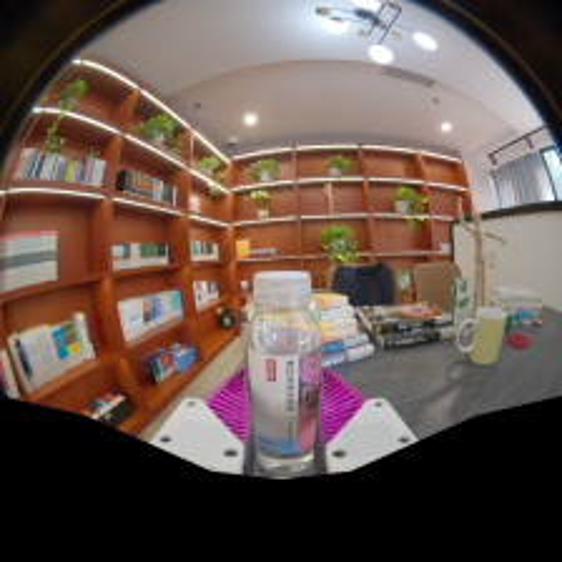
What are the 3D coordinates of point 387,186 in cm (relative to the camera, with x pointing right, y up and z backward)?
(126.2, 111.4, -224.2)

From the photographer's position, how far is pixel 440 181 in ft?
6.80

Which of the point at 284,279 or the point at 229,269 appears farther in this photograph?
the point at 229,269

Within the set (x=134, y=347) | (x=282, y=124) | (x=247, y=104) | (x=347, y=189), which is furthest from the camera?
(x=347, y=189)

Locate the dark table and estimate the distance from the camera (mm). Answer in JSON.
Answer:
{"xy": [427, 377], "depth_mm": 272}

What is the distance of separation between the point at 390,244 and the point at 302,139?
1648 mm

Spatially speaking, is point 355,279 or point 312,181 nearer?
point 355,279

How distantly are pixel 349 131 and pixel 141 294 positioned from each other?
2665 mm

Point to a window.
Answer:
(523, 176)

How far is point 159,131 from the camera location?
111.2 centimetres

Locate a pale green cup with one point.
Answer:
(485,324)

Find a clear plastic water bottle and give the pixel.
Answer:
[284, 365]

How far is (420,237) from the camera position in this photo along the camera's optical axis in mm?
2255

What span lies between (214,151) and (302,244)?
1.50 metres

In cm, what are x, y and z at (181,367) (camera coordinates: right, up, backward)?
(-81.7, -71.3, -154.6)

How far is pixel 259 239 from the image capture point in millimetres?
2655

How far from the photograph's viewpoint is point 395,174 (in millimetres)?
2211

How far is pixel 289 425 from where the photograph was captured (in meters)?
0.10

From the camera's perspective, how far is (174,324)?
1.44 metres

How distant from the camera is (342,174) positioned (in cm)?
221.9

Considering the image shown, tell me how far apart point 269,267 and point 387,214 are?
152.4 centimetres
